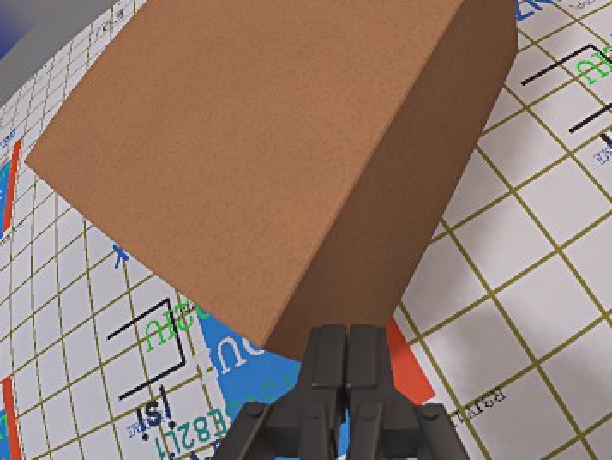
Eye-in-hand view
Operator: vertical distance from gripper axis to the box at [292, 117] (end-effector frame)?
Robot: That's 5.8 centimetres up, gripper frame.
Operator: lateral/vertical alignment correction for the spot at [362, 71]
Robot: I'd say 0.3 centimetres to the right and 7.4 centimetres up.
Operator: does the gripper need to shift left to line up with the box
Robot: yep
Operator: What is the lateral distance, with direction, from the gripper tips to the spot at [151, 162]?
Robot: It's 8.7 centimetres to the left.
Operator: How far does the arm still need to advance before the fingertips are even with the box?
Robot: That'd be 5.4 centimetres.
Operator: Is the gripper going to be short of the spot at [362, 71] even after moving 3 centimetres in the direction it points?
Robot: yep
